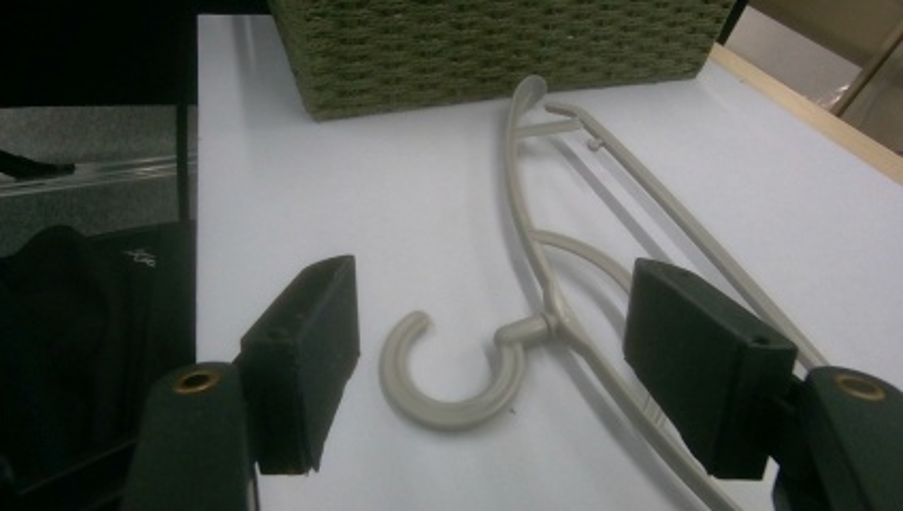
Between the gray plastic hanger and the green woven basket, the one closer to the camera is the gray plastic hanger.
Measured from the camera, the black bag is 10.4in away.
